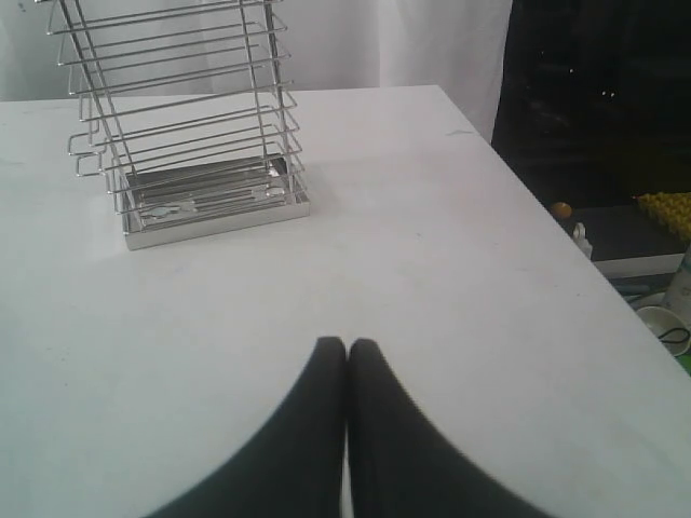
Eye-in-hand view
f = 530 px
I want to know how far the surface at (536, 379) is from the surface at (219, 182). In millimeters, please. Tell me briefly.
Looks like 326 millimetres.
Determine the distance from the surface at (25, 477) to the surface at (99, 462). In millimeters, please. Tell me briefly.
The distance is about 35 millimetres.
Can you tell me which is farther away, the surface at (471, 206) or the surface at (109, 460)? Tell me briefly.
The surface at (471, 206), it's more distant.
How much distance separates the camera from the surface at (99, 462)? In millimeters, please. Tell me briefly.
The camera is 273 millimetres from the surface at (99, 462).
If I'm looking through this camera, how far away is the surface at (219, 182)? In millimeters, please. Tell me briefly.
The camera is 503 millimetres from the surface at (219, 182).
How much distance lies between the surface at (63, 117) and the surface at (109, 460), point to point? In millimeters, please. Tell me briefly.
About 496 millimetres, straight-line.
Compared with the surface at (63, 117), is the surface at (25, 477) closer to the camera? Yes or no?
yes
